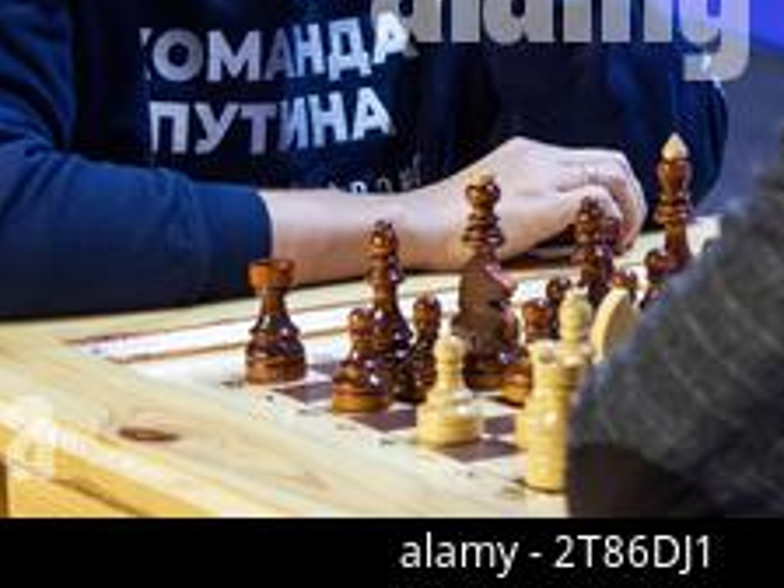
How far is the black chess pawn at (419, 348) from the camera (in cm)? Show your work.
Edge pixels: (430, 293), (412, 403)
Real span ≈ 9.0 cm
Span in the image = sqrt((430 - 412)^2 + (403 - 293)^2) = 111 px
Focal length ≈ 3140 px
Distance from the camera = focal length * real span / span in the image = 3140 * 9.0 / 111 = 254.6 cm
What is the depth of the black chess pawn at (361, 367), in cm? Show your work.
Edge pixels: (360, 308), (360, 415)
Real span ≈ 8.4 cm
Span in the image = 415 - 308 = 107 px
Distance from the camera = focal length * real span / span in the image = 3140 * 8.4 / 107 = 246.5 cm
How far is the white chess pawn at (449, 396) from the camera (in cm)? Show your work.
Edge pixels: (446, 329), (446, 449)
Real span ≈ 9.1 cm
Span in the image = 449 - 329 = 120 px
Distance from the camera = focal length * real span / span in the image = 3140 * 9.1 / 120 = 238.1 cm
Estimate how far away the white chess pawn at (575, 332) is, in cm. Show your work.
Edge pixels: (575, 285), (575, 378)
Real span ≈ 7.1 cm
Span in the image = 378 - 285 = 93 px
Distance from the camera = focal length * real span / span in the image = 3140 * 7.1 / 93 = 239.7 cm
